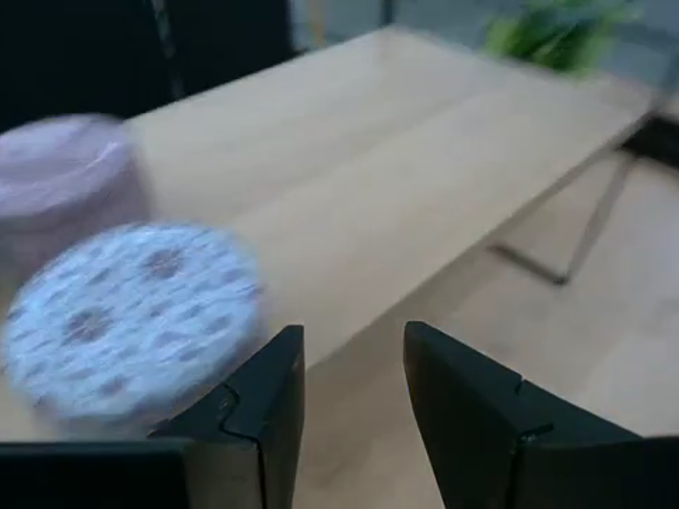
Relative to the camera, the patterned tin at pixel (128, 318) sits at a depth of 100 mm.
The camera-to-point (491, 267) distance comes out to 382 mm.
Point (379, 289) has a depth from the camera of 164 mm.
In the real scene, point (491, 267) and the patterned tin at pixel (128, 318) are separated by 330 mm, point to point.
